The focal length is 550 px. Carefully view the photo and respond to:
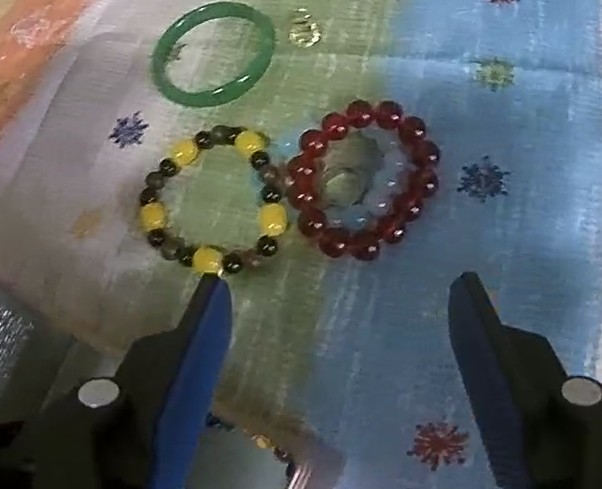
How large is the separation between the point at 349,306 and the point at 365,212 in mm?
43

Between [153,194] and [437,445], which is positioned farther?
[153,194]

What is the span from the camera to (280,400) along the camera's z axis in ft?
0.738

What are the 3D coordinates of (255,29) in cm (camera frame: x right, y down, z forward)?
(-2.8, -12.3, 29.7)

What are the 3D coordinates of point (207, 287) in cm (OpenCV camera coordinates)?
(-2.0, 1.0, 11.8)

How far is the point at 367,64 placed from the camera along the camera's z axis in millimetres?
271

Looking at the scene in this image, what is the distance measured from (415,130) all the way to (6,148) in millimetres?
245

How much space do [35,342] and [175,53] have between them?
184 mm

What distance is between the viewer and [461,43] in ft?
0.861

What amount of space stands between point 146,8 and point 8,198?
15.1 cm

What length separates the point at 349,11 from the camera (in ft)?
0.937

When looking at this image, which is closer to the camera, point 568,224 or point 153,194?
point 568,224

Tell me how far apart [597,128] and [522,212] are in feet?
0.196

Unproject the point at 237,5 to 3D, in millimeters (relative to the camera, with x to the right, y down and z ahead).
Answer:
(-40, -143, 307)

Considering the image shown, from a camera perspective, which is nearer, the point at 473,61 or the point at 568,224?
the point at 568,224

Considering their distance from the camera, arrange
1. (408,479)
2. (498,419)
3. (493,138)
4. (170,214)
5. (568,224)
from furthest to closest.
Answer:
(170,214) → (493,138) → (568,224) → (408,479) → (498,419)

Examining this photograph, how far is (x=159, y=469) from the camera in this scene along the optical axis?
76 mm

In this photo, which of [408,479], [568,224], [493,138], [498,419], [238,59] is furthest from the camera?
[238,59]

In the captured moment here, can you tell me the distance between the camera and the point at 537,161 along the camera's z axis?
0.232 m

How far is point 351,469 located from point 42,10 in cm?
36.8

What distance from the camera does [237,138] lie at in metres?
0.263

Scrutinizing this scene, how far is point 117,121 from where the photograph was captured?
29.5cm

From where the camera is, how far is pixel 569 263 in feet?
0.700
